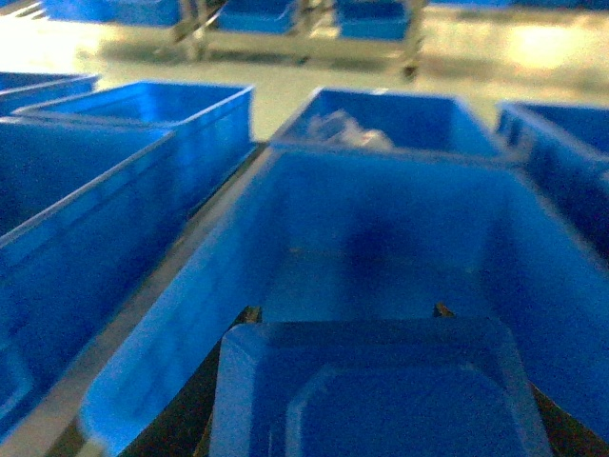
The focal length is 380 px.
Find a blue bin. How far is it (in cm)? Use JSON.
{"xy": [385, 387], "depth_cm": 5.8}
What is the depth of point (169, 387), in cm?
25.0
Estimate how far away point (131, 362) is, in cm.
20.9
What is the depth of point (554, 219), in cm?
37.6
